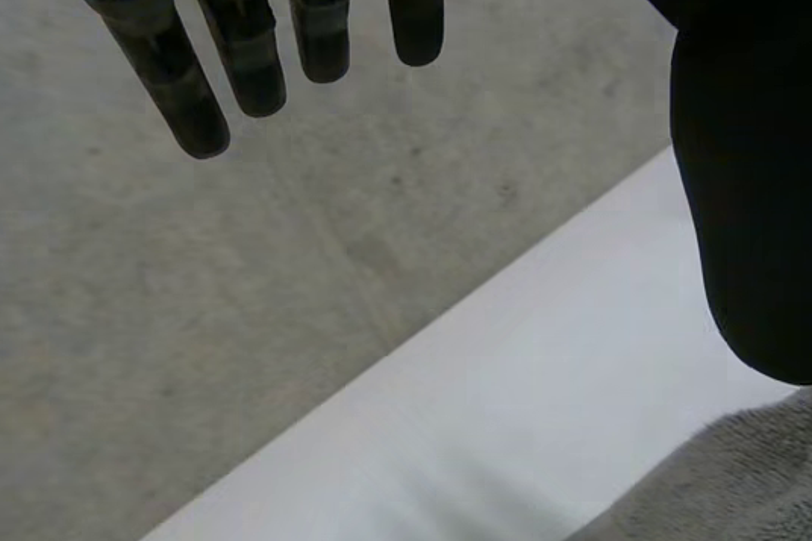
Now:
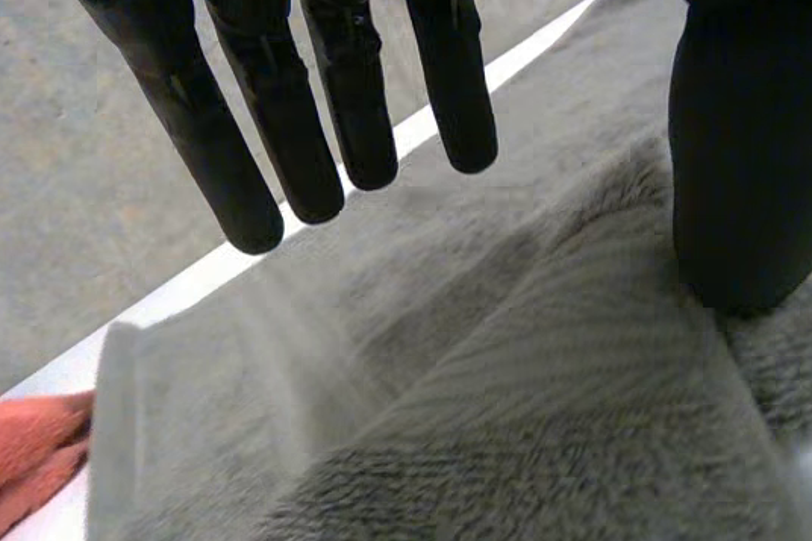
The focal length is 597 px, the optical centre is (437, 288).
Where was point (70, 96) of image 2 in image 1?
[65, 369]
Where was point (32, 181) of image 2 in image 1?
[19, 450]
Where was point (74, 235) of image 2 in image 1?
[55, 499]
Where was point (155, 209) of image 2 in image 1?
[137, 467]
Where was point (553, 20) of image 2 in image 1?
[505, 267]
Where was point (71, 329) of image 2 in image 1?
out of view
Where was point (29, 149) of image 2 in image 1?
[20, 420]
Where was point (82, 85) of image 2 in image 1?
[77, 359]
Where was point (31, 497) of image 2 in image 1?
out of view
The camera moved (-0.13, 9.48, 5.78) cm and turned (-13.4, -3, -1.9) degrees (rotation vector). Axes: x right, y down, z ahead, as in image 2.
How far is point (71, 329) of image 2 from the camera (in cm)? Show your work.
In image 1: out of view, so can't triangulate
Depth by eye ≈ 53.2 cm
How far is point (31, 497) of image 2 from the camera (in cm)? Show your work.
In image 1: out of view, so can't triangulate
Depth by eye ≈ 24.0 cm
